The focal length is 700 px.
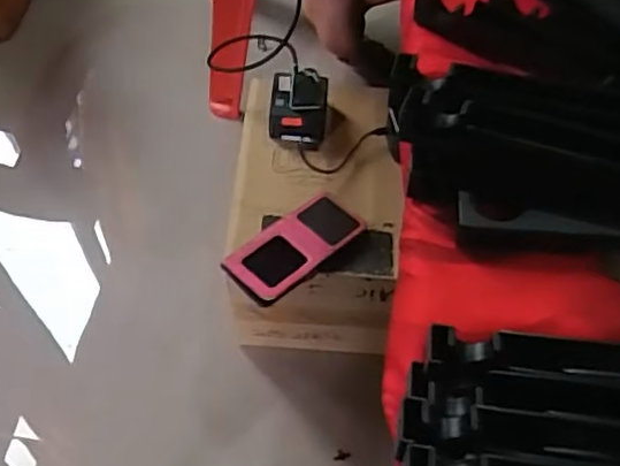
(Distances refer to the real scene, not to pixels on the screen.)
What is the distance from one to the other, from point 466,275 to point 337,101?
0.60 metres

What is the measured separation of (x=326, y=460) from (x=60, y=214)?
1.11 meters

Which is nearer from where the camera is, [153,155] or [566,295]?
[566,295]

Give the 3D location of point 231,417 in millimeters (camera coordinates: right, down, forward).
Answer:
(-104, 245, 924)

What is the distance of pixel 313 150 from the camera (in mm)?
941

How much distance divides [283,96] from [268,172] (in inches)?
4.30

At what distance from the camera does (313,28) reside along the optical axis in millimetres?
1330

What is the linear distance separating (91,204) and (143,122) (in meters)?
0.33

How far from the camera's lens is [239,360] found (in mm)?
971

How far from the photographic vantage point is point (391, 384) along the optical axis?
1.397ft

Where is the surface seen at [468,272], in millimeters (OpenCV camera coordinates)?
(101, 25, 449)

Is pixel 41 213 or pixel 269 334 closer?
pixel 269 334

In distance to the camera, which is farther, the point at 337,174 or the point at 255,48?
the point at 255,48

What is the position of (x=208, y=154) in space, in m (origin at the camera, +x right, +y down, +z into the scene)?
(-0.211, -0.163, 1.452)

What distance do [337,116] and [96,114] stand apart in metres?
0.66

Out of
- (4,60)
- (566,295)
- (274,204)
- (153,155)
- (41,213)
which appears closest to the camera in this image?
(566,295)

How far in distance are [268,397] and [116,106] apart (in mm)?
759

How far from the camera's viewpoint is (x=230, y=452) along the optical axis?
0.89m

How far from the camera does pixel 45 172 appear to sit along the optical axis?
5.225ft

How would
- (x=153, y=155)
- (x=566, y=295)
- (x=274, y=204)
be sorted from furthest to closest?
(x=153, y=155), (x=274, y=204), (x=566, y=295)

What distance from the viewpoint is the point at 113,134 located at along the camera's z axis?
1475mm

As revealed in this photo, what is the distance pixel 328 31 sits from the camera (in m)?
1.34

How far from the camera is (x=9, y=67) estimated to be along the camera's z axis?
1.37 m
